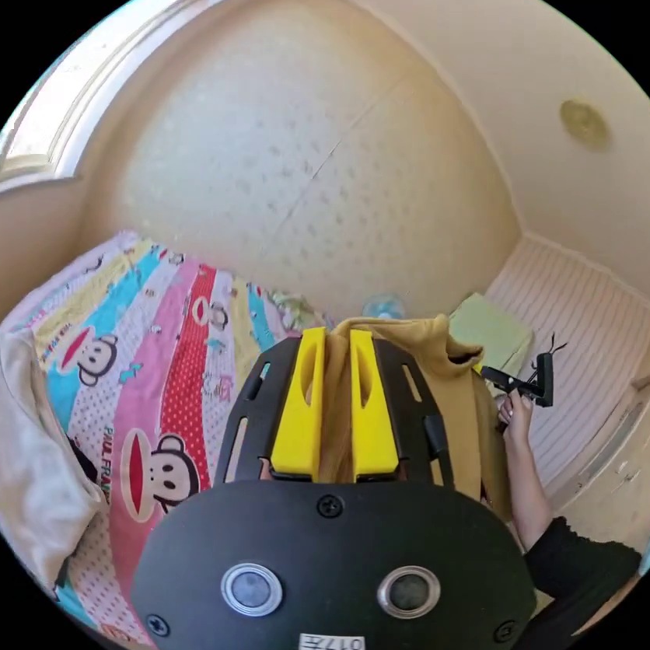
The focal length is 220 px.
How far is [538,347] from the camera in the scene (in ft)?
4.989

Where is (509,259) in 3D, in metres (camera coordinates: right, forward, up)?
(2.211, 2.007, 0.834)

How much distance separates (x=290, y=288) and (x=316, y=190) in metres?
0.636

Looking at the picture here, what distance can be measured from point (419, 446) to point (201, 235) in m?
1.354

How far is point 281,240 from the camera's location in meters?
1.247

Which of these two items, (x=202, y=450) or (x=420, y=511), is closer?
(x=420, y=511)

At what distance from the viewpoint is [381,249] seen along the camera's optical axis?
1486 millimetres

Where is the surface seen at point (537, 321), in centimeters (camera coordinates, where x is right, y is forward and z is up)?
(223.2, 163.3, 7.1)

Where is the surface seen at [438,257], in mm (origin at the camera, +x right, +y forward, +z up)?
(965, 1679, 588)

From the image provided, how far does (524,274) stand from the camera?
184.4 cm

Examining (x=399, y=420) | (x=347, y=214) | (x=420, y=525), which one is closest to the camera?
(x=420, y=525)

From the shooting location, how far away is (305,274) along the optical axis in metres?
1.424

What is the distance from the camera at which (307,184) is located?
1104 mm

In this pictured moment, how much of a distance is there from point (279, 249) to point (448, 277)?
154.0 centimetres

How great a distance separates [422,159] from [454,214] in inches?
22.05

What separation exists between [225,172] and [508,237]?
106.21 inches

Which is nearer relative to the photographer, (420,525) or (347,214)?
(420,525)

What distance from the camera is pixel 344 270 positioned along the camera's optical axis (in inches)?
58.85

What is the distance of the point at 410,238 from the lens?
149.4 centimetres

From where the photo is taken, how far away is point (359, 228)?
1.348 m

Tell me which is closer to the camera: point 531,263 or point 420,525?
point 420,525

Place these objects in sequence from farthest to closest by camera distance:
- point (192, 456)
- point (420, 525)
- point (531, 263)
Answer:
point (531, 263), point (192, 456), point (420, 525)

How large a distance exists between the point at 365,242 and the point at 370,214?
18.8 centimetres
